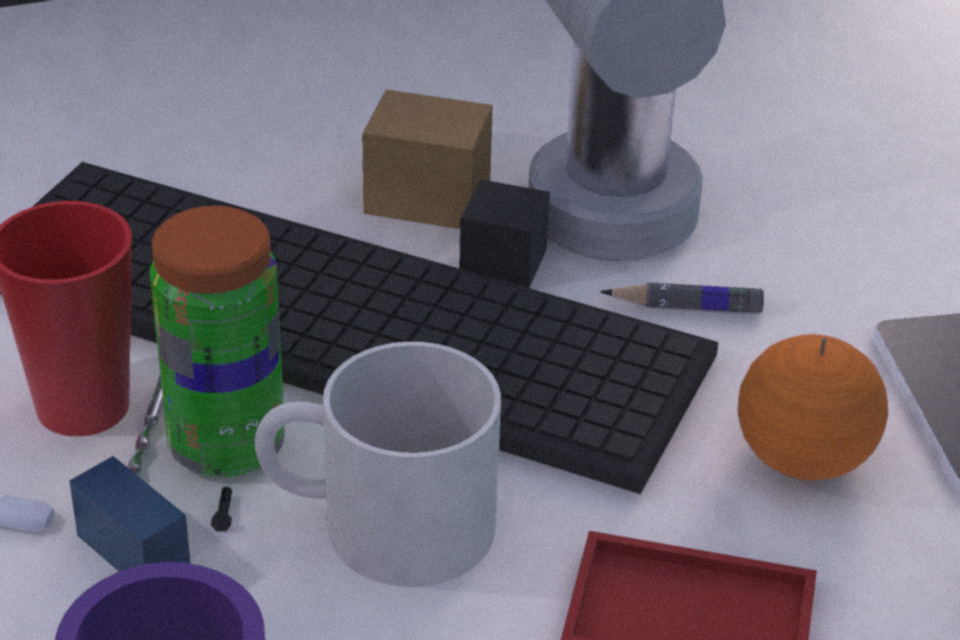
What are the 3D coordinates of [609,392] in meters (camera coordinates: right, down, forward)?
(0.072, 0.040, 1.070)

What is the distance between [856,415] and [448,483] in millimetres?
222

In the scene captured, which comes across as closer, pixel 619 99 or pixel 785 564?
pixel 785 564

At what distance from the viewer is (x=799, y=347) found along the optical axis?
1017mm

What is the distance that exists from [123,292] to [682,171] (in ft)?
1.256

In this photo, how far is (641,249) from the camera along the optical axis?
3.900 feet

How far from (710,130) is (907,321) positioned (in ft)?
0.786

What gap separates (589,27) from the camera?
3.599 feet

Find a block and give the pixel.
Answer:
[504, 232]

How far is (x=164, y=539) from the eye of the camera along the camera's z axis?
3.120 ft

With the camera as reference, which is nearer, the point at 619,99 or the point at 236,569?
the point at 236,569

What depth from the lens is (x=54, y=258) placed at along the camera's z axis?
3.438 feet

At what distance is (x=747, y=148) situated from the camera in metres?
1.301

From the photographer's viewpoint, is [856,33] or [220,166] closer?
[220,166]

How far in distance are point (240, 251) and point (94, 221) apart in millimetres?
119

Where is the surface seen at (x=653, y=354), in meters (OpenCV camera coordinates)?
(0.099, 0.020, 1.098)

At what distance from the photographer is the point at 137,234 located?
1.177 metres

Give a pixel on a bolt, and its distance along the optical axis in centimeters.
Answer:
(222, 515), 99.7 centimeters

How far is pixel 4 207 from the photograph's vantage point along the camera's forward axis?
1.226 meters
